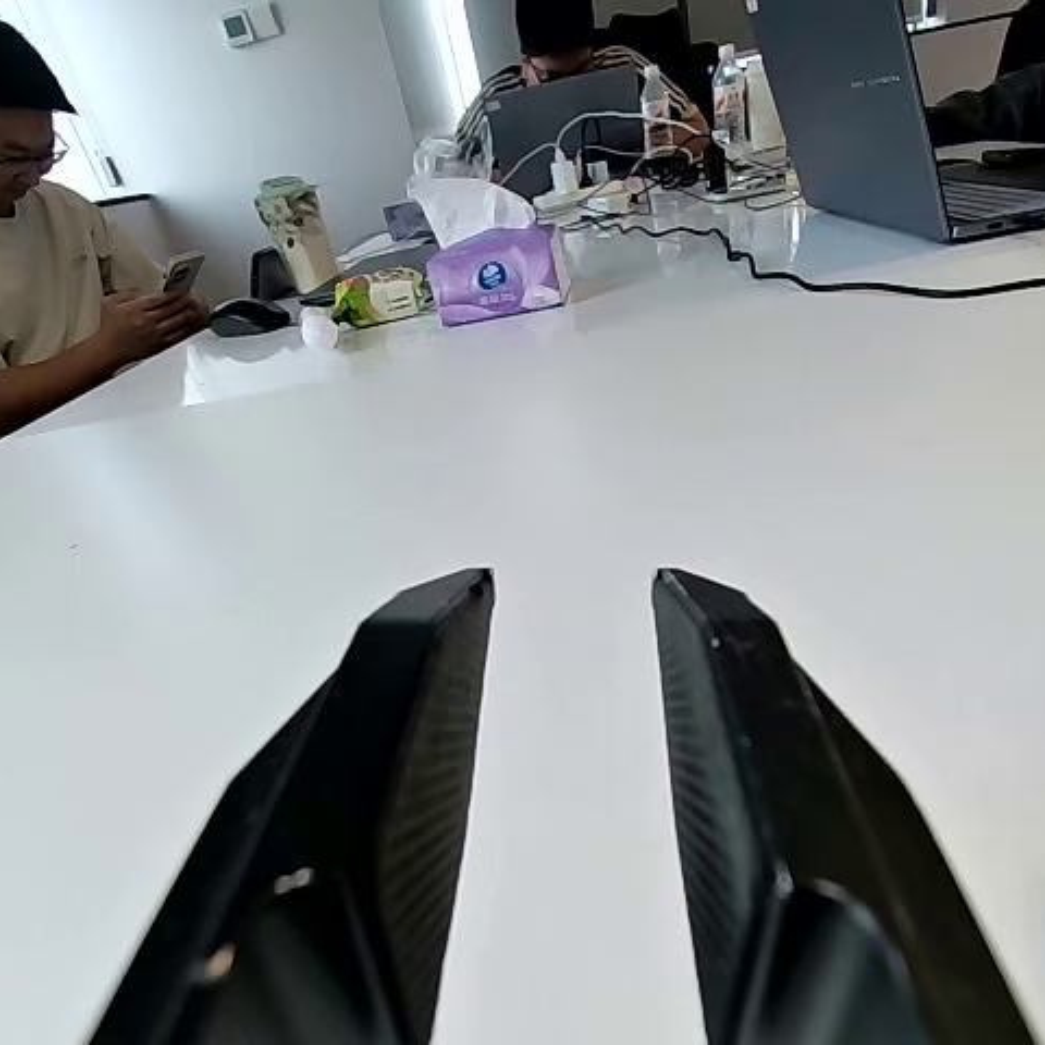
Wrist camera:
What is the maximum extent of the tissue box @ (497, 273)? ~132mm
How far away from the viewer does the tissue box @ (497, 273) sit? ~639mm
